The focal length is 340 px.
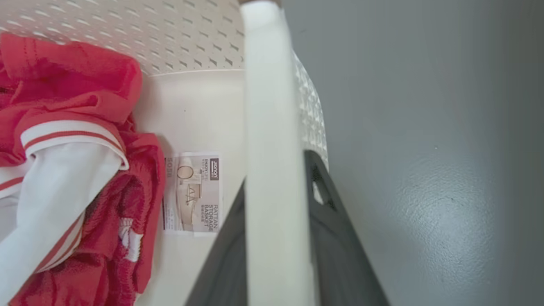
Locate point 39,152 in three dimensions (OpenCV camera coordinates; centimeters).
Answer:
(-12.2, 0.0, 17.6)

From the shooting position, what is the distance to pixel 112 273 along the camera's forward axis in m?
0.220

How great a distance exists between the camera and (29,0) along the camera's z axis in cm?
16.0

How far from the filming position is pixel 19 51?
182 millimetres

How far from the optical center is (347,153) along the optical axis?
23.3 centimetres

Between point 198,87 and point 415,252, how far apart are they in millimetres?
180

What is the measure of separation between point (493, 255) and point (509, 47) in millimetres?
130

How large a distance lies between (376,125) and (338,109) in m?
0.028

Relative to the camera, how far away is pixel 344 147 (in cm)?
23.4

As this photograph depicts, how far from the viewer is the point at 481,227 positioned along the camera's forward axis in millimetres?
209

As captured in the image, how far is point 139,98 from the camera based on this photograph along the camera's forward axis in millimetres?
242

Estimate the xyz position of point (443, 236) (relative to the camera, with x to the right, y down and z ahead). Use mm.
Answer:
(108, 52, 215)

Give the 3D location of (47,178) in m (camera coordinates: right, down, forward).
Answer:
(-0.115, 0.013, 0.174)

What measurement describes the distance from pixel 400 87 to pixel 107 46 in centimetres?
18.9

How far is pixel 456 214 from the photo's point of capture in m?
0.213

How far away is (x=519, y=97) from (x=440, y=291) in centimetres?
13.0

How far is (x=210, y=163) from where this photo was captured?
0.766 ft

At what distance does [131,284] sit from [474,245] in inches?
8.60
